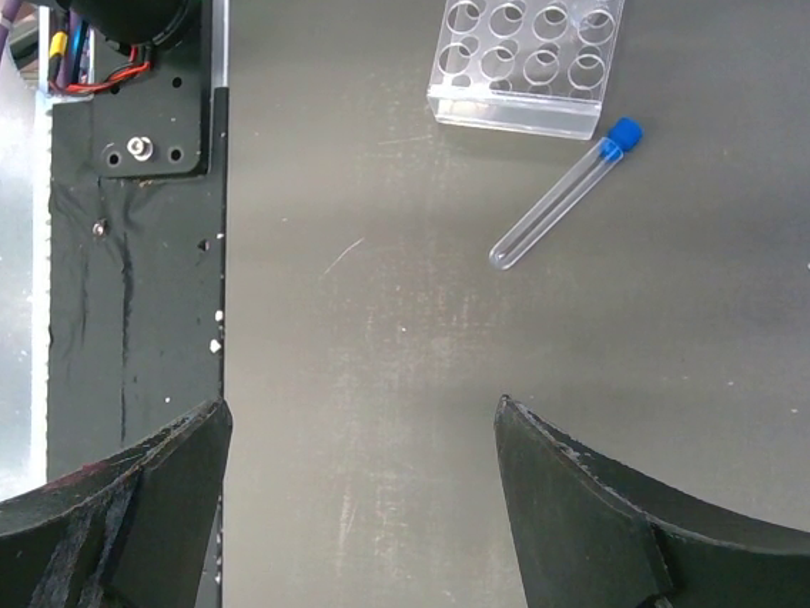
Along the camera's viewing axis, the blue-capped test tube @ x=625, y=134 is 25.0 centimeters out.
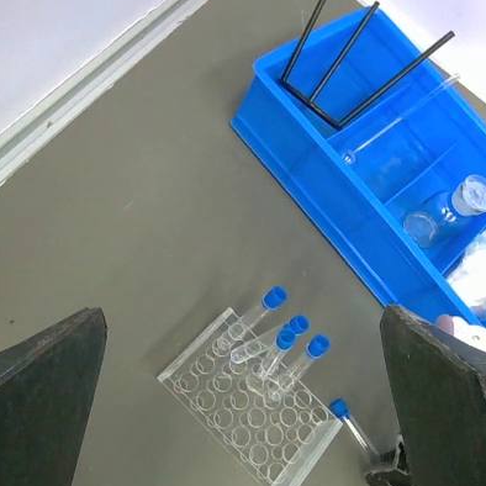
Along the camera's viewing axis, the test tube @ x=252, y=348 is 42.0 centimeters out.
